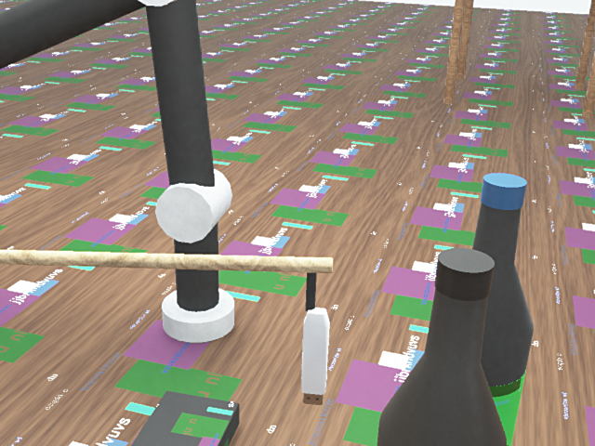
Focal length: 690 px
| distance from the point at (225,295) to the plug seen at (314,356) | 59.5cm |
| larger camera distance the point at (144,444) or the plug seen at (314,356) | The point at (144,444) |
| distance the point at (499,281) to the point at (310,323) | 27.0cm |
| the point at (209,309) vs the point at (499,281) farther | The point at (209,309) |
| distance camera to the point at (310,323) | 27.5cm |
| dist the point at (209,309) to the point at (76,260) | 56.4cm |
| depth of the point at (76,260) | 27.6cm |
